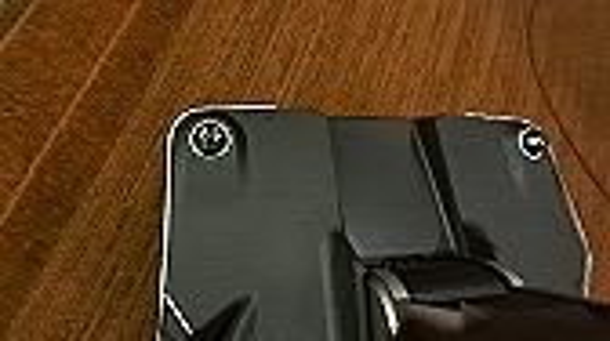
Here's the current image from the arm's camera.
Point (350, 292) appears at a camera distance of 41.4 cm.
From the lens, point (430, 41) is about 95.2 cm away.
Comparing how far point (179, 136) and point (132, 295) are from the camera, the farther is point (132, 295).
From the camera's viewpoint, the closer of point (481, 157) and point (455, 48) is point (481, 157).
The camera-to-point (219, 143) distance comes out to 43.5 cm.
